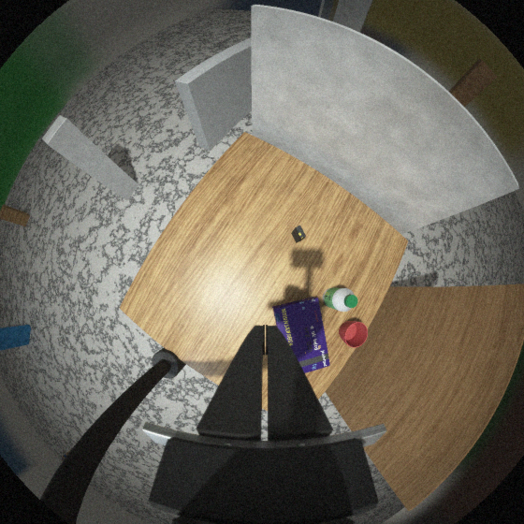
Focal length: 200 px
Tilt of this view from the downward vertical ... 6 deg
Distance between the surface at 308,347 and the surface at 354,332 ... 15.9 centimeters
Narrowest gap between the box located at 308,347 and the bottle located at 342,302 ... 2.5 centimeters
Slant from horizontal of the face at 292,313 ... 0 deg
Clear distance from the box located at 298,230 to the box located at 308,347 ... 15.3 centimeters
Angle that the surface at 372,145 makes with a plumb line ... 0 deg
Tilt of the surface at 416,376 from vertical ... 0 deg
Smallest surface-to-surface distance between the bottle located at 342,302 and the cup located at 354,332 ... 4.9 centimeters
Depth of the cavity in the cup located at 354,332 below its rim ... 5.4 centimeters
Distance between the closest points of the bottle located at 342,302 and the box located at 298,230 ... 15.3 centimeters
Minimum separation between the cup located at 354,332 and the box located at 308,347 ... 4.9 centimeters
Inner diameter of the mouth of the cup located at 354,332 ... 6.8 centimeters
